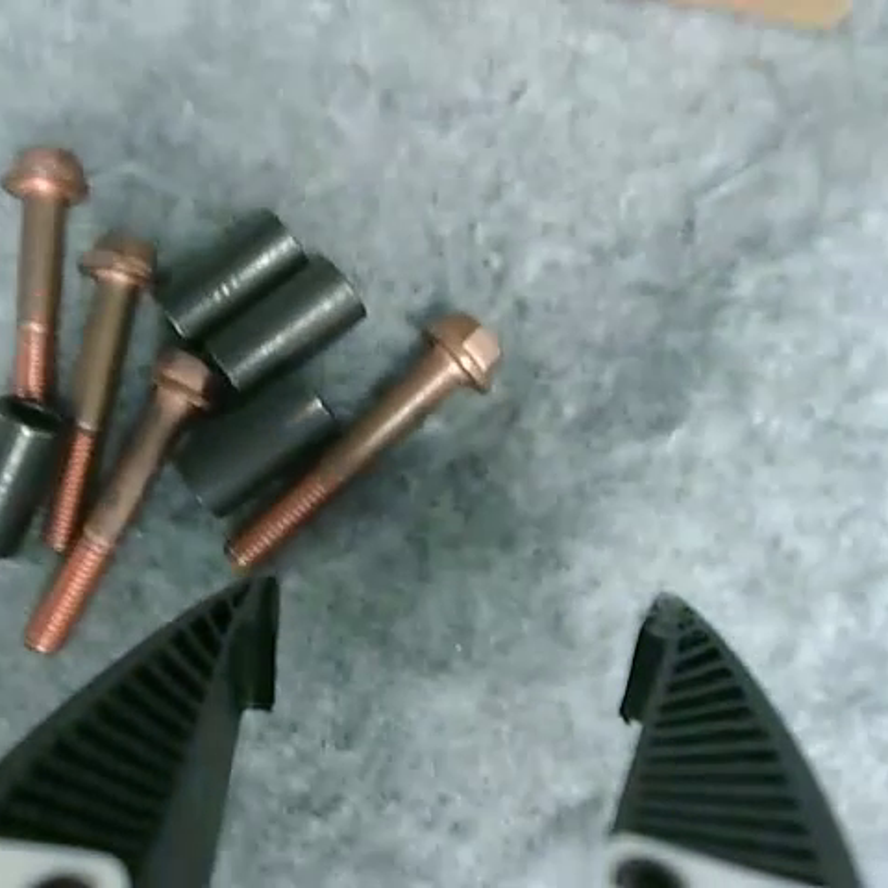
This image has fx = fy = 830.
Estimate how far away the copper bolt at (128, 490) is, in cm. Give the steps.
Real size ~ 7.1 cm
Endpoints: (49, 651), (194, 358)
Size in the image = sqrt((194 - 49)**2 + (651 - 358)**2) = 327 px
Distance = focal length * real size / size in the image = 830 * 7.1 / 327 = 18.0 cm
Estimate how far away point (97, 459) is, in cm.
19.1
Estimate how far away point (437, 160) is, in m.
0.197
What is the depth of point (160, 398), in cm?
18.2
